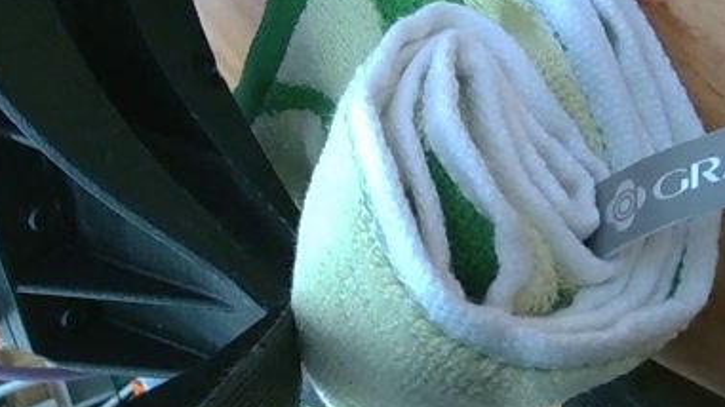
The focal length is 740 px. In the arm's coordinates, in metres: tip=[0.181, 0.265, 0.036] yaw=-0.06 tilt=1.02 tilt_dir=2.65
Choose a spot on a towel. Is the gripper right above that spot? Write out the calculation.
Towel: pixel (453, 69)
Spot straight below the gripper: (531, 288)
Offset right in the picture ~ 0.016 m, ignoring height (the point only appears left of the landing spot because of the viewpoint)
Offset up in the picture ~ 0.058 m
Picture right, in the arm's axes = (cos(yaw), sin(yaw)) = (cos(-0.06), sin(-0.06)) = (0.998, -0.060)
Picture up, in the arm's axes = (-sin(yaw), cos(yaw)) = (0.060, 0.998)
Move = offset right * picture right + offset up * picture up = 0.016 * (0.998, -0.060) + 0.058 * (0.060, 0.998) = (0.019, 0.057) m
Target = tip + move = (0.181, 0.265) + (0.019, 0.057) = (0.200, 0.322) m
Length of the move = sqrt(0.019**2 + 0.057**2) = 0.060 m
Lined up (within 0.02 m)? 0.060 >= 0.02, so no
